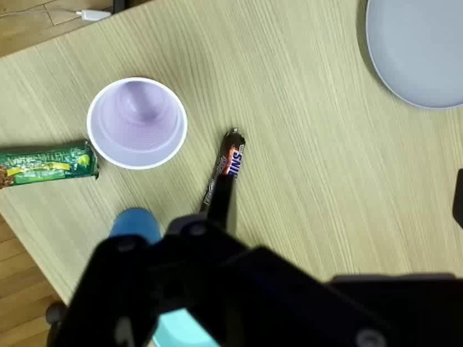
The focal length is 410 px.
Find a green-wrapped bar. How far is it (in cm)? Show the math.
Position in the image: (9, 167)
Edges: (32, 148), (35, 182)
Apparent size = sqrt((35 - 32)**2 + (182 - 148)**2) = 34 px
Physical size ~ 4.0 cm
Depth = focal length * physical size / apparent size = 410 * 4.0 / 34 = 48.2 cm
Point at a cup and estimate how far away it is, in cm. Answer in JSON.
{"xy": [135, 112], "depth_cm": 50.3}
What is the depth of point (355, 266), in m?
0.671
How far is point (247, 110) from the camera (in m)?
0.541
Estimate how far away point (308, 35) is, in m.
0.528
